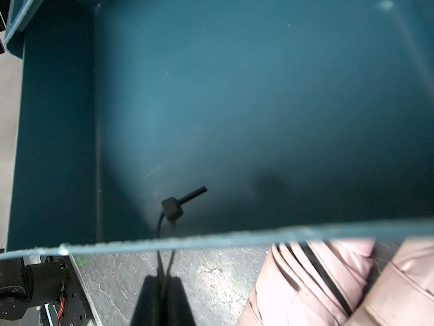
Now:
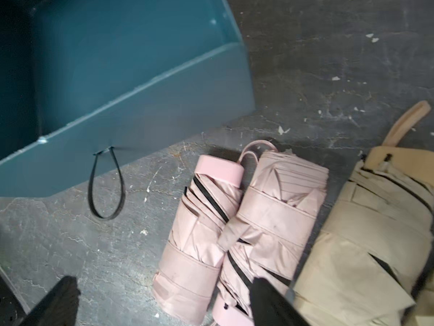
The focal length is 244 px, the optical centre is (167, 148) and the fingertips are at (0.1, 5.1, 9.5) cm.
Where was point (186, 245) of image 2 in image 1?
out of view
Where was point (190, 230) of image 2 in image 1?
[284, 306]
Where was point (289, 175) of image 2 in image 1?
out of view
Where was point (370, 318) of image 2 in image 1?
out of view
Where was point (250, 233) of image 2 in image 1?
out of view
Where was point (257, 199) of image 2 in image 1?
[413, 299]
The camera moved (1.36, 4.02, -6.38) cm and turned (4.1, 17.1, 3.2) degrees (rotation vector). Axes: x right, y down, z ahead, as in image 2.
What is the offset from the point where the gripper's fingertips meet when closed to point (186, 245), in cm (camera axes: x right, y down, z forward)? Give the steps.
Same point in image 1: out of view, so can't triangulate
Estimated depth ≈ 25.6 cm
Right of the camera ≈ 2.1 cm
Down from the camera ≈ 9.6 cm
Offset = (right, down, depth) − fingertips = (2.1, 9.6, 25.6) − (0.1, 5.1, 9.5) = (2.0, 4.5, 16.1) cm
Between the fingers? no
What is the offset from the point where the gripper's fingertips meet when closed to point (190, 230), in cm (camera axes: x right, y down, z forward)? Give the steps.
Same point in image 1: (284, 306)
Lens distortion: small
Without the rotation = (284, 306) rotated by (-4.1, -17.1, -3.2) degrees = (215, 310)
Parallax in y = 310 − 230 = 80 px
Pixels from centre = 310 − 148 = 162 px
Depth = (focal length × move down − pixels from centre × move ahead) / parallax = (244 × 4.02 − 162 × (-6.38)) / 80 = (980.88 − (-1033.56)) / 80 = 2014.44 / 80 = 25.2 cm
Right of the camera ≈ 2.4 cm
Down from the camera ≈ 7.9 cm
Offset = (right, down, depth) − fingertips = (2.4, 7.9, 25.2) − (0.1, 5.1, 9.5) = (2.3, 2.8, 15.7) cm
Between the fingers? no
